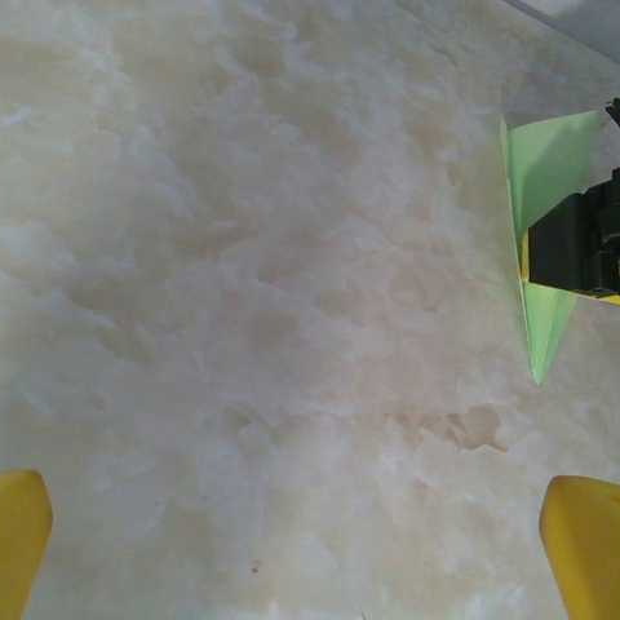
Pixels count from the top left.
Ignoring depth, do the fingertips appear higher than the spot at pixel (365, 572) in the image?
yes

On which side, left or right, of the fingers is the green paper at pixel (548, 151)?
right

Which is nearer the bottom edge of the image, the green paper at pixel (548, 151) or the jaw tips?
the jaw tips

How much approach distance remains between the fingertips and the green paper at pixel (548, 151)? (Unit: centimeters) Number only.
32.4

